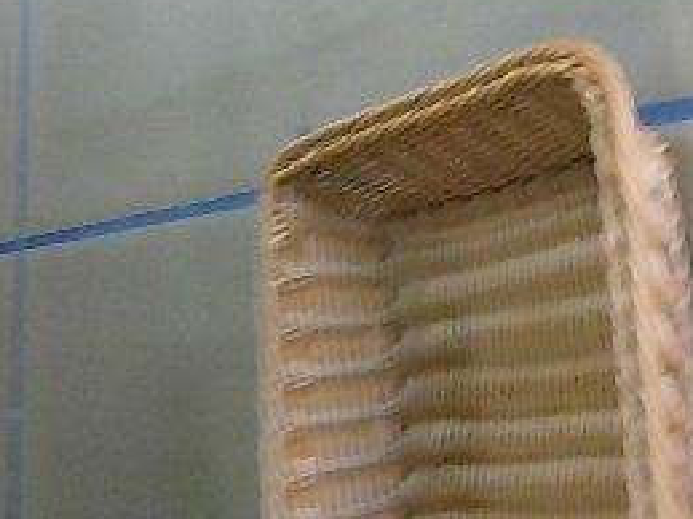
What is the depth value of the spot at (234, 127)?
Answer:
Approximately 77.7 cm.
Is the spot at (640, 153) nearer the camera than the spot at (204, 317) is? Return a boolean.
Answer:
true
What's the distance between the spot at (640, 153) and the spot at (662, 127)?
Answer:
It's about 2.6 cm.
